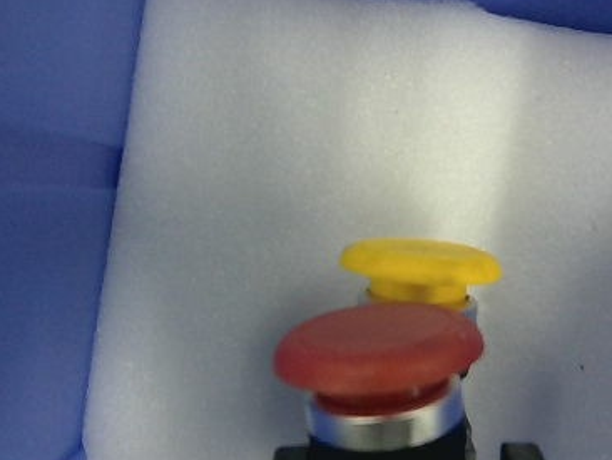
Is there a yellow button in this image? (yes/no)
Yes
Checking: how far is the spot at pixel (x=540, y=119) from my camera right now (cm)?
20.8
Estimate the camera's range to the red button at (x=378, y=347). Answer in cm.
14.7
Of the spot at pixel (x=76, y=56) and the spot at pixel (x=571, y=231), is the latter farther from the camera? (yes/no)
Yes
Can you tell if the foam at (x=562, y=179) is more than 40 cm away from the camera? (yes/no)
No
